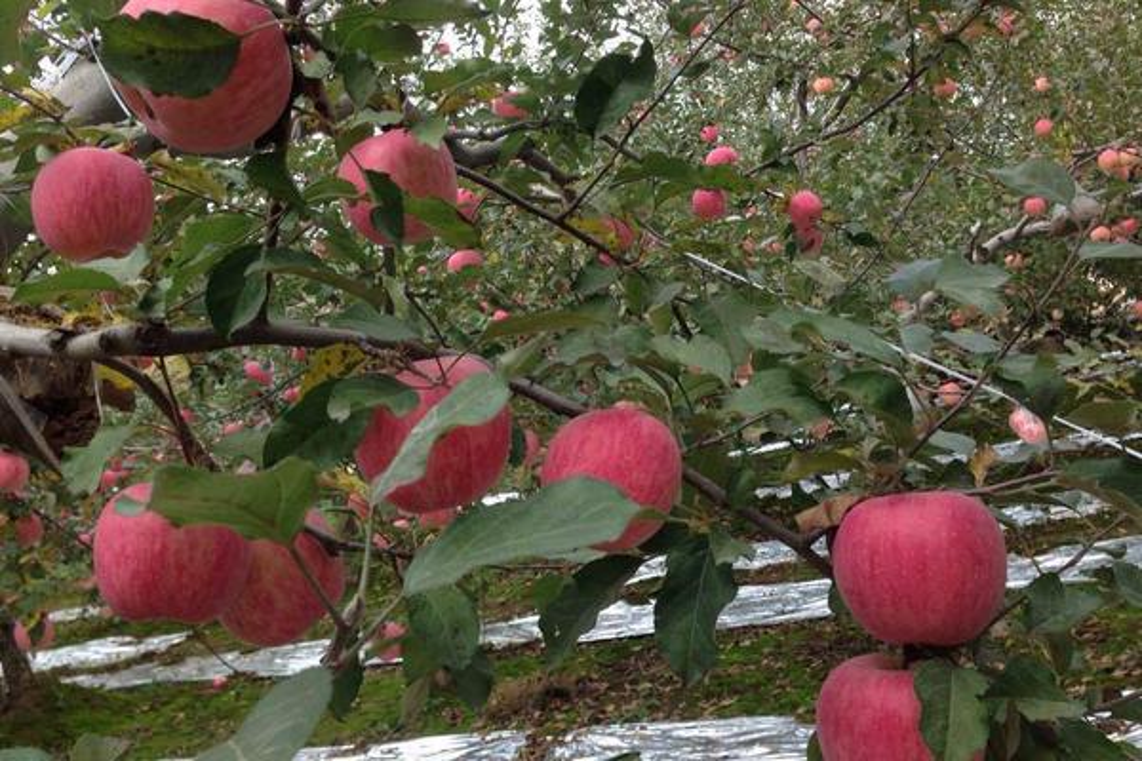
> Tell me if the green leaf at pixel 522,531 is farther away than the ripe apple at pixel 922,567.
no
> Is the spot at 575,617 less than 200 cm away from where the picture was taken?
yes
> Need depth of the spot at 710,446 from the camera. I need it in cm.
The camera is 104.7 cm from the spot at 710,446.
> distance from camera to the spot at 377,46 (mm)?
I'd say 851 mm.
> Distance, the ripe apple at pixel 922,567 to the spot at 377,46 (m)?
0.391 m or so.
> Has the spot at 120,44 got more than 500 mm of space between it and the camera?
yes
